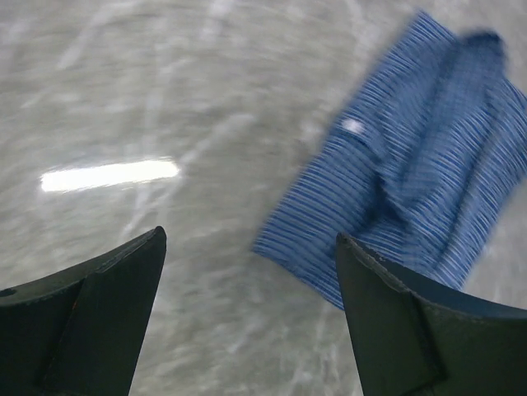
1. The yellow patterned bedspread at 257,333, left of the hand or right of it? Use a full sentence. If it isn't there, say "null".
null
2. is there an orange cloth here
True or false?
False
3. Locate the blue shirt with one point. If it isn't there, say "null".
412,181
